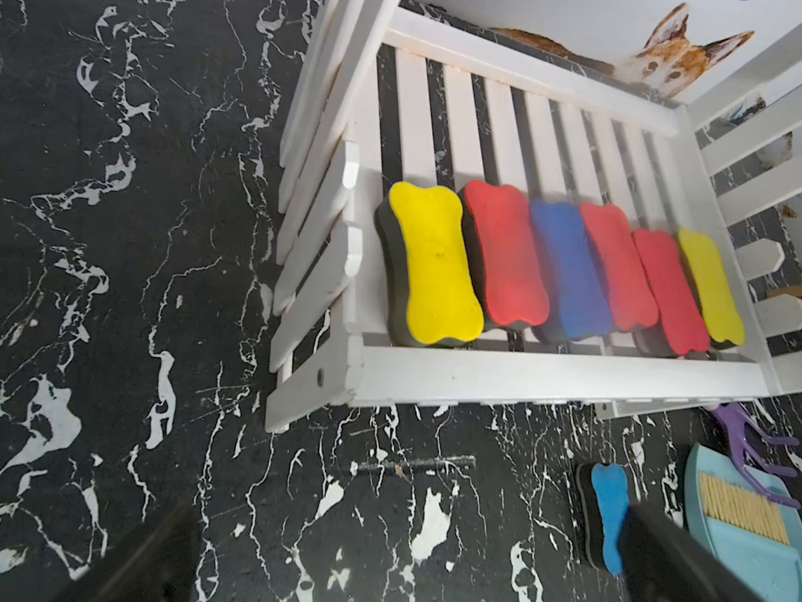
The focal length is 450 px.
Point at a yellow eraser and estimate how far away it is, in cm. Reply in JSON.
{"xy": [725, 323], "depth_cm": 27.2}
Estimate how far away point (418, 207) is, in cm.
20.4
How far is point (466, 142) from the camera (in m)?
0.254
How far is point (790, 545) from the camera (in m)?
0.427
